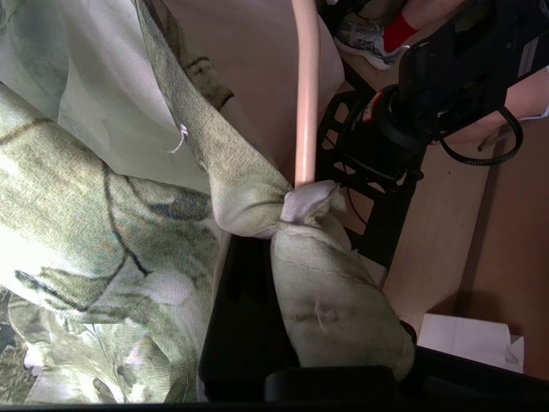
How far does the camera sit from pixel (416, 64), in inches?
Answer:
15.0 in
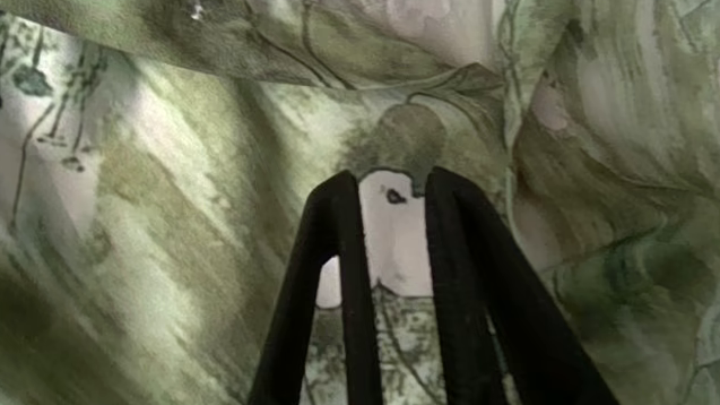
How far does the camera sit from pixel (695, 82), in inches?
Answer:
12.7 in
